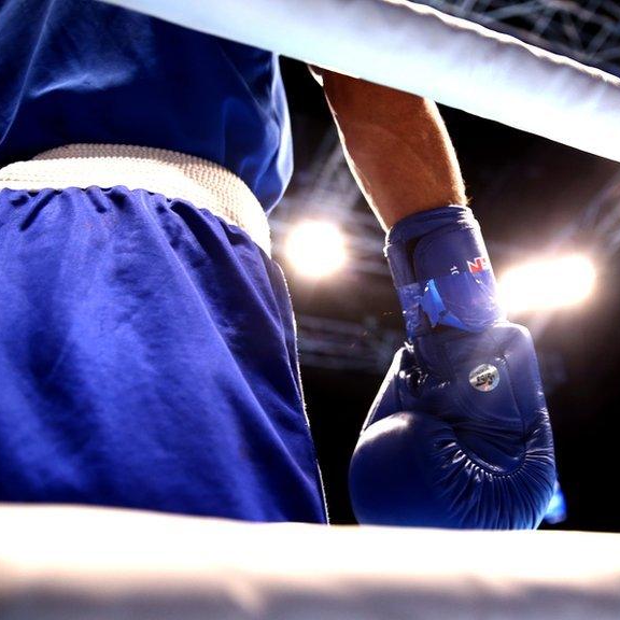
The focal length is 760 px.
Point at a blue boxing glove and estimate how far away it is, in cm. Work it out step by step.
Position in the image: (453, 394)
Edges: (445, 207), (460, 526)
Span in pixels = √((460 − 445)² + (526 − 207)²) = 319 px
Physical span ≈ 29.8 cm
Depth = focal length × physical span ÷ span in pixels = 760 × 29.8 ÷ 319 = 71.0 cm
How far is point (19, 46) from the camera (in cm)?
71.4
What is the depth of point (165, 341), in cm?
52.3
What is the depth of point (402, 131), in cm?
77.8
